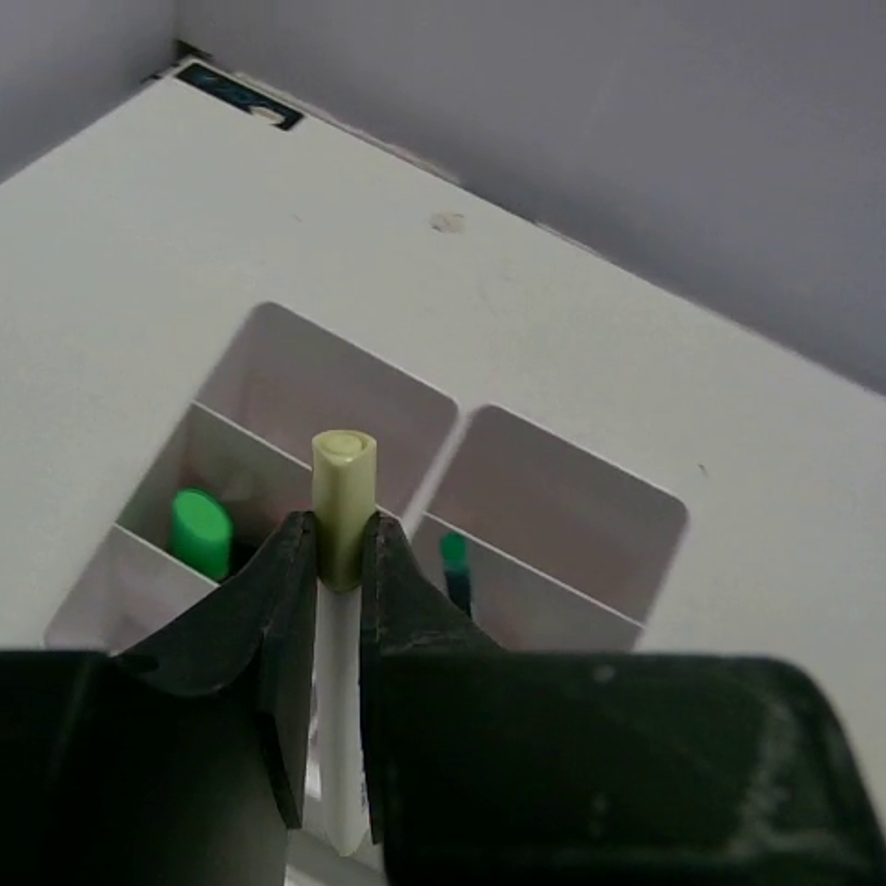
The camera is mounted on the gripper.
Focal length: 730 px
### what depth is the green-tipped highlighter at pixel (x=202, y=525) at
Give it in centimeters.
25.9

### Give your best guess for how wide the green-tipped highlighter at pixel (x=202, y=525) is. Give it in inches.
0.9

